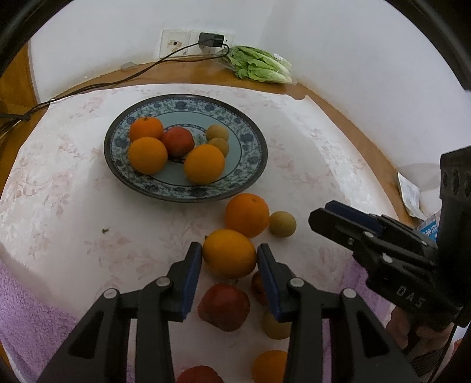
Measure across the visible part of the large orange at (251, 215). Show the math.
Physical size ≈ 3.5 cm
Endpoints: (227, 205), (268, 223)
Size in the image = √((268 - 227)² + (223 - 205)²) = 45 px
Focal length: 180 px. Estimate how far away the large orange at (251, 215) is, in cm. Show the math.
Distance = focal length · physical size / size in the image = 180 · 3.5 / 45 = 14.0 cm
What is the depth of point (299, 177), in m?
0.210
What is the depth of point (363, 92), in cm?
37.9
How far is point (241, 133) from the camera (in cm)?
21.3
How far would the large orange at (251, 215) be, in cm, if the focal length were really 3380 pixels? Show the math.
Distance = focal length · physical size / size in the image = 3380 · 3.5 / 45 = 262.9 cm
